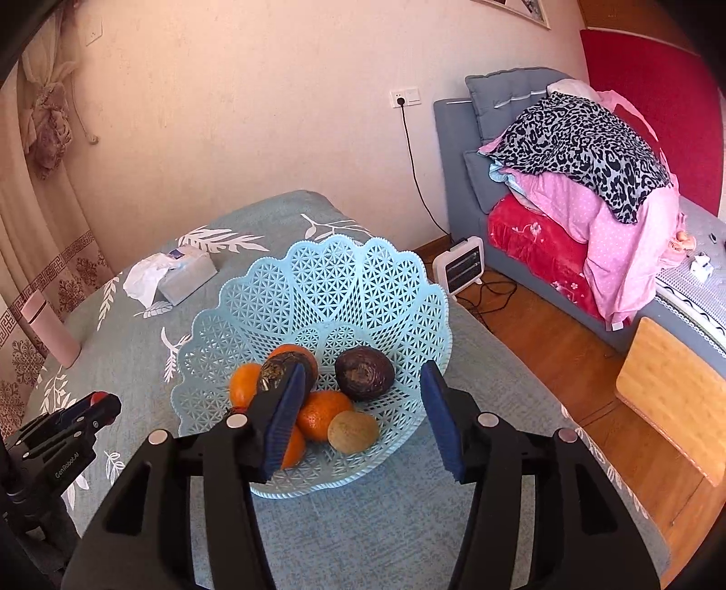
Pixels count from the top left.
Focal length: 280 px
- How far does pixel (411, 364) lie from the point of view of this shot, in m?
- around 0.18 m
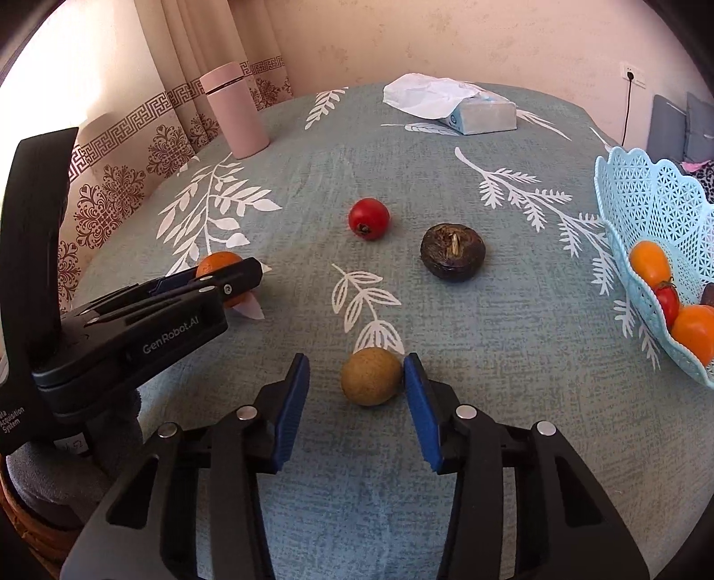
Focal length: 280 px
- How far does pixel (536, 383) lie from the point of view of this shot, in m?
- around 0.11 m
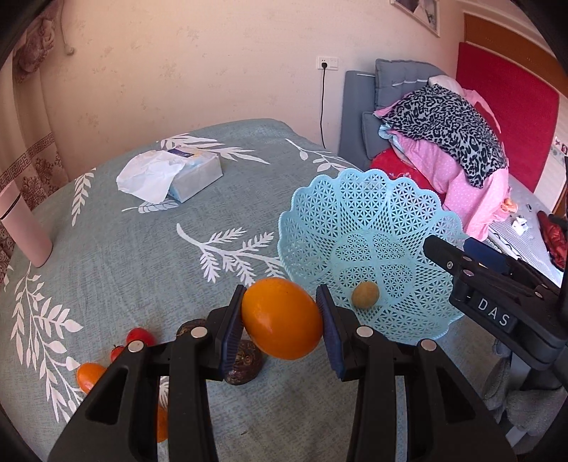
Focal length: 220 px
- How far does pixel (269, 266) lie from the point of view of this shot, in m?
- around 0.23 m
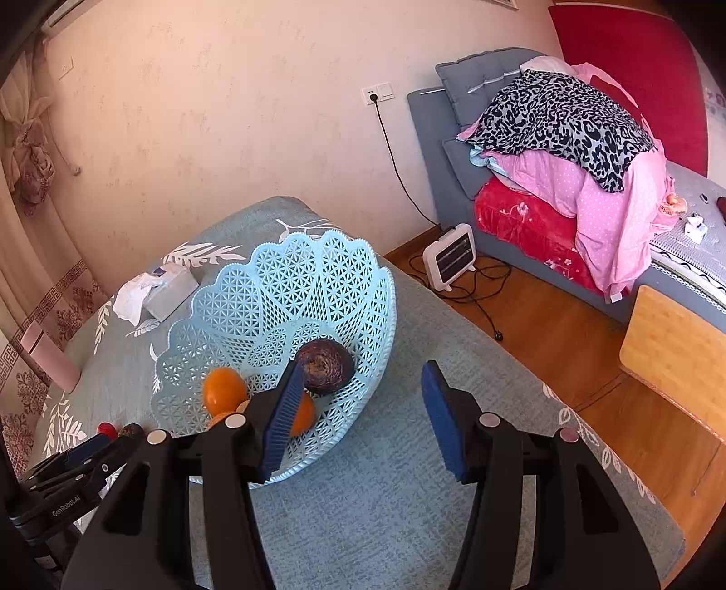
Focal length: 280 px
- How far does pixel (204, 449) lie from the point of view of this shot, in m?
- around 0.06 m
